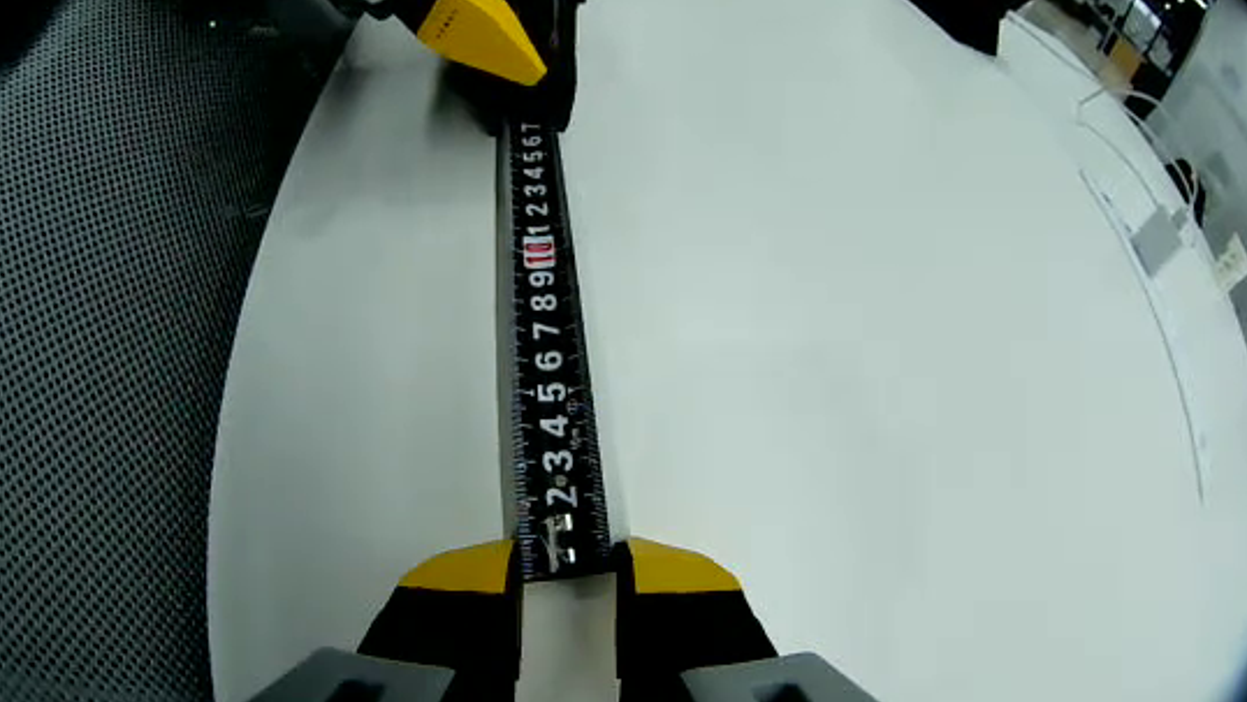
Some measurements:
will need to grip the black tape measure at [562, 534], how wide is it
22 mm
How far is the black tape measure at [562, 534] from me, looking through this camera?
108 mm
